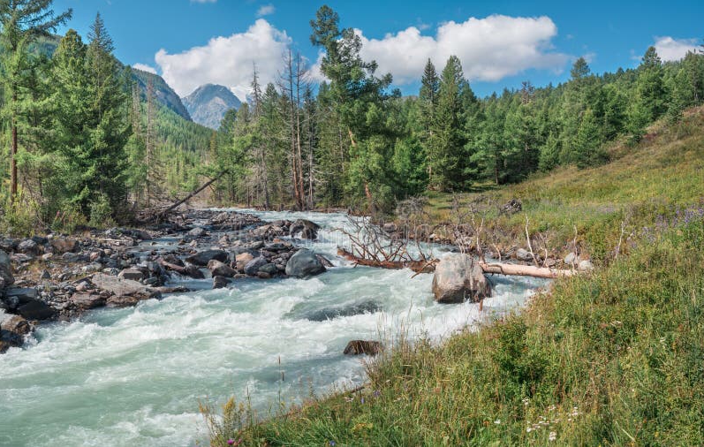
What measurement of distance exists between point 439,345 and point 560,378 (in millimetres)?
2062

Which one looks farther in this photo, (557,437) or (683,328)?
(683,328)

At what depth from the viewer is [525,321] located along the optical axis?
6106 mm

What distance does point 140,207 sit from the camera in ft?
111

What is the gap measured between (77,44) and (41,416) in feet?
106

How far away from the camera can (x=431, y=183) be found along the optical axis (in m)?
50.0

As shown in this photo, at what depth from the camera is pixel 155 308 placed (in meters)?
11.3

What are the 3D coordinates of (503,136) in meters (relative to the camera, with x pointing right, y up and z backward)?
(22.57, 12.95, -55.96)

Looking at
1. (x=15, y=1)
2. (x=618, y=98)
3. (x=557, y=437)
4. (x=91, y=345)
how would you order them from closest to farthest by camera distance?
(x=557, y=437)
(x=91, y=345)
(x=15, y=1)
(x=618, y=98)

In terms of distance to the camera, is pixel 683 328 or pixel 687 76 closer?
pixel 683 328

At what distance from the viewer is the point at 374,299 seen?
1159cm

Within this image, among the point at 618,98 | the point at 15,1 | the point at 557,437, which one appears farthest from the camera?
the point at 618,98

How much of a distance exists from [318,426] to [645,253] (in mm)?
7571

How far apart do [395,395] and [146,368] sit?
5.62 m

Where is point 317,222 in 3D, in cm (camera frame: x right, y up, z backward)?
(-284, 12, -3098)

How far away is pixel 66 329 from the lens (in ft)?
31.3

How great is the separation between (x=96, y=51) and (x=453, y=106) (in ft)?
123

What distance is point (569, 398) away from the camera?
13.5 feet

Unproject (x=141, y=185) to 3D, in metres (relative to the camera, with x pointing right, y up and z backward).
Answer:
(-23.58, 4.33, -42.19)

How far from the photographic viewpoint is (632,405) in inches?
137

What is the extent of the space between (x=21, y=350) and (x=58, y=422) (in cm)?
366

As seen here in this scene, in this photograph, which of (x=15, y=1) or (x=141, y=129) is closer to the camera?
(x=15, y=1)

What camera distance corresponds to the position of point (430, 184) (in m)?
50.7
